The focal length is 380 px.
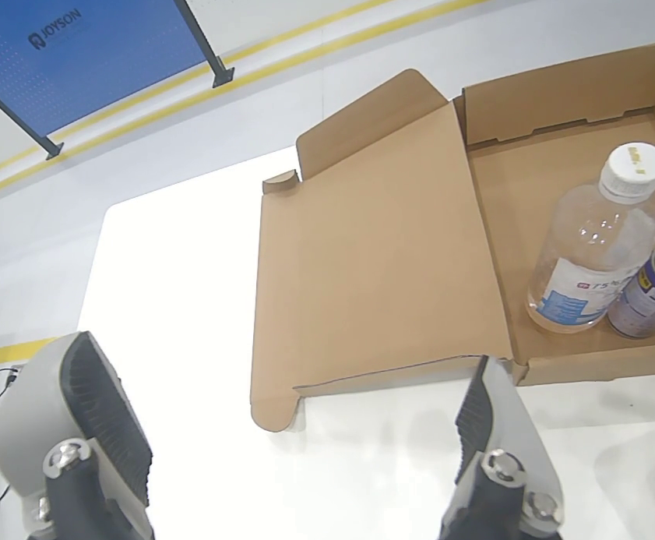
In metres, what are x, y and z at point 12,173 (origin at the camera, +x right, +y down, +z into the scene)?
(-2.474, -0.792, 2.788)

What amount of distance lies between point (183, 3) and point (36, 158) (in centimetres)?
167.6

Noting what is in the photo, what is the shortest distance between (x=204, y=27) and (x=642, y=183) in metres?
2.584

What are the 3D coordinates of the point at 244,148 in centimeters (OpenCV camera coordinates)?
(-42.4, -61.8, 199.5)

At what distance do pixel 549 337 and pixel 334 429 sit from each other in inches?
8.79

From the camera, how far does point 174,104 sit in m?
2.439

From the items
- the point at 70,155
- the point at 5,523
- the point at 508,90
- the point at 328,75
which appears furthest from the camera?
the point at 70,155

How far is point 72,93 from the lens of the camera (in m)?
2.487

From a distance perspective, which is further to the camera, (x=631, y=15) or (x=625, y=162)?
(x=631, y=15)

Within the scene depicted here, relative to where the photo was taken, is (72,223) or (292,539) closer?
(292,539)

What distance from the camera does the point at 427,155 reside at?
44.3 cm

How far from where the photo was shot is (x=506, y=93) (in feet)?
1.483

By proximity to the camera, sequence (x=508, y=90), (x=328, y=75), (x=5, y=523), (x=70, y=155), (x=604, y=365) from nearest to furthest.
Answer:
(x=604, y=365) < (x=508, y=90) < (x=5, y=523) < (x=328, y=75) < (x=70, y=155)

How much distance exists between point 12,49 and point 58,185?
0.803 meters

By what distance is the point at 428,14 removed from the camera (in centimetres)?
209.3

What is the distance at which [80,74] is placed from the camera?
94.19 inches

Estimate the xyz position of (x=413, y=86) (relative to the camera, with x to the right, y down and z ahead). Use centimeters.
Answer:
(9.4, -20.2, 45.7)

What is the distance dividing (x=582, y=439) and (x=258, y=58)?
259.0cm

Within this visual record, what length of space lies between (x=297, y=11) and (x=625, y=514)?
257.6 centimetres

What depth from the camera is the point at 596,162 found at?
0.442m

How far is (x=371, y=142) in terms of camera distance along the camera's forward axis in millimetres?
500

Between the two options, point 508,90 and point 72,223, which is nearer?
point 508,90

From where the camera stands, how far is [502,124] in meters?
0.472
